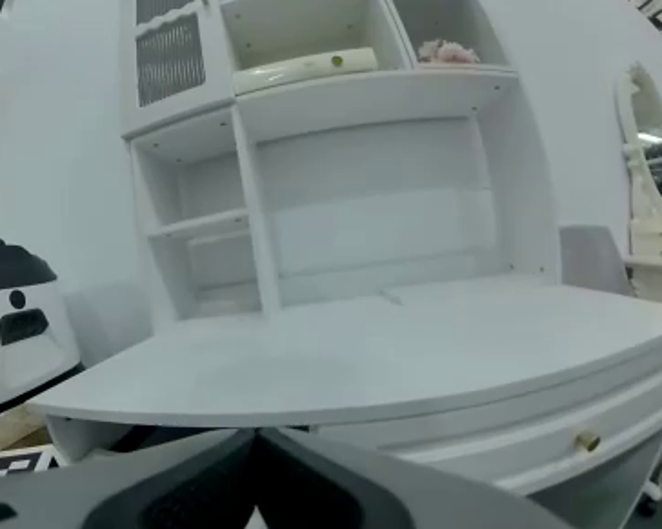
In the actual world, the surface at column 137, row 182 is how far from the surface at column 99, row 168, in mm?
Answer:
397
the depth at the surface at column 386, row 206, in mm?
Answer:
816
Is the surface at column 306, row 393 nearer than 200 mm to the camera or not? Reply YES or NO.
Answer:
NO.
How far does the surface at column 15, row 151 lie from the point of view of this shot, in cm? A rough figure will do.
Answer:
67
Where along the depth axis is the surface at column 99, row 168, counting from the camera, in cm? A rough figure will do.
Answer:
72
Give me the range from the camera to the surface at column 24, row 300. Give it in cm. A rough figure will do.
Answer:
46
